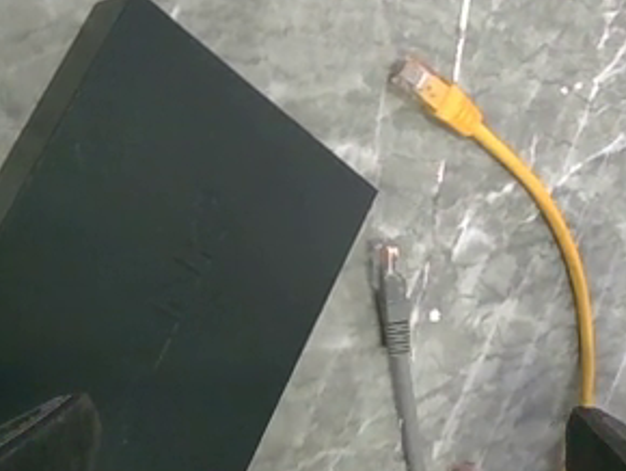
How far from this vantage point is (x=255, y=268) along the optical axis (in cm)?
25.1

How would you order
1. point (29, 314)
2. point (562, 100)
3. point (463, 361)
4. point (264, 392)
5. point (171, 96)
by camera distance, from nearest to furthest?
point (29, 314), point (171, 96), point (264, 392), point (463, 361), point (562, 100)

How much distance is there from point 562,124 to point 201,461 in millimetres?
226

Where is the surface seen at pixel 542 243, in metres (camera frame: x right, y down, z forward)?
(0.103, 0.004, 0.374)

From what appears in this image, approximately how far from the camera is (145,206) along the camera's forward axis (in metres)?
0.23

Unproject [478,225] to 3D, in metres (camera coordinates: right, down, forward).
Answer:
(0.068, -0.004, 0.347)

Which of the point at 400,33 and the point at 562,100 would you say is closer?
the point at 400,33

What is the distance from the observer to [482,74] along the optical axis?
34.2cm

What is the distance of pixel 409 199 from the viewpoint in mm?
322

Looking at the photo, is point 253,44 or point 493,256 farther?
point 493,256

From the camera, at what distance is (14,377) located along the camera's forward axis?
0.21 meters

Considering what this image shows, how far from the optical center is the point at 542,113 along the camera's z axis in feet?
1.20

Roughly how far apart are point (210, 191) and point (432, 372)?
14.1cm

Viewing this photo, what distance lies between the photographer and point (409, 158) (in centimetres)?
32.0

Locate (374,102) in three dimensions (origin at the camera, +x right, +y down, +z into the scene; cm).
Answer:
(2.2, -4.7, 30.8)

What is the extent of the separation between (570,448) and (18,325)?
0.14 meters

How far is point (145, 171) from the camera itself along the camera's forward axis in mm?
228

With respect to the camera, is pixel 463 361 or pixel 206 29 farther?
pixel 463 361

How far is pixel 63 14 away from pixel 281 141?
0.07 meters

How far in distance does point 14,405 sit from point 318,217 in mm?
105

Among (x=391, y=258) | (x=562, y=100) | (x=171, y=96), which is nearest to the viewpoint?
(x=171, y=96)

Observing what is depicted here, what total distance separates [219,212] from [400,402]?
122 millimetres

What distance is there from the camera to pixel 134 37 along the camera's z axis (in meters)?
0.22
